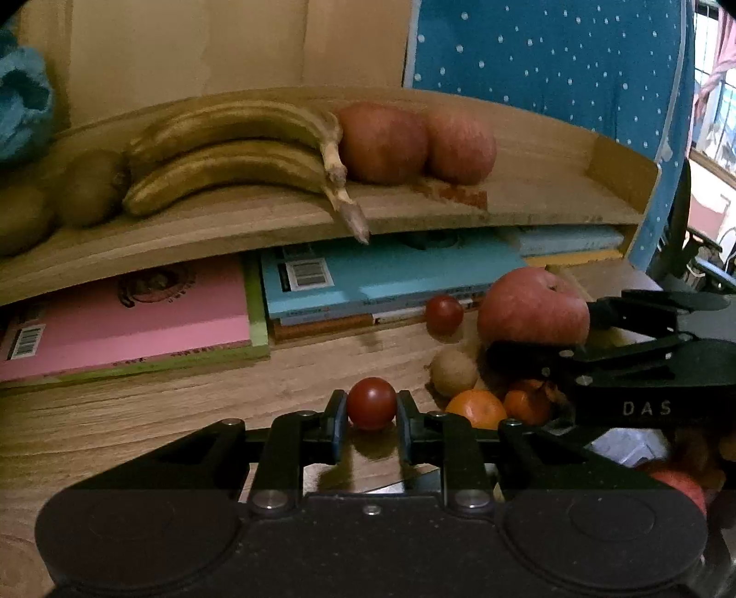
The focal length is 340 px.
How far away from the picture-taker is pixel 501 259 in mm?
270

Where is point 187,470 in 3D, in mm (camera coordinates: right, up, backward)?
(-42, -35, -65)

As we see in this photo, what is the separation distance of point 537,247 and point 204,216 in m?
0.281

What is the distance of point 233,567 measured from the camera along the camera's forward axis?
0.040 metres

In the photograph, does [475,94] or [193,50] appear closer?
[193,50]

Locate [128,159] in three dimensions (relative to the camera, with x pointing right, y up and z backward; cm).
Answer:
(-15.1, 9.8, -15.8)

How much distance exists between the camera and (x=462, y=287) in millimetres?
237

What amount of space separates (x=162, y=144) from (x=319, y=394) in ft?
0.597

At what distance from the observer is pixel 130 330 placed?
177 millimetres

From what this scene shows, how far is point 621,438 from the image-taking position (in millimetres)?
158

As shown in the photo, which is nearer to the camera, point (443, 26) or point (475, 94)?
point (443, 26)

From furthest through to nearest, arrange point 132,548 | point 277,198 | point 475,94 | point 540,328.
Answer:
1. point 475,94
2. point 277,198
3. point 540,328
4. point 132,548

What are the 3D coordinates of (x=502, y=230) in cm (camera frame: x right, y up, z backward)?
(12.1, 8.1, -29.7)

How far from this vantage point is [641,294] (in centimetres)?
17.2

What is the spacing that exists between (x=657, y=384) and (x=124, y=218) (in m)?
0.291

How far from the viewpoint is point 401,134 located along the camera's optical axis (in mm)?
210

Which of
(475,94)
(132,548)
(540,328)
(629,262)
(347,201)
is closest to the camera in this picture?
(132,548)

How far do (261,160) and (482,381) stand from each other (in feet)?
0.651

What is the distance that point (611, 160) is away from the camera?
1.098 feet

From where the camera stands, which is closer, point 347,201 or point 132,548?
point 132,548

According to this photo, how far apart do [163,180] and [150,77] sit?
0.112 m

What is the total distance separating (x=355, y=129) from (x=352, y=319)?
5.02 inches

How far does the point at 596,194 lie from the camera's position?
1.051 feet
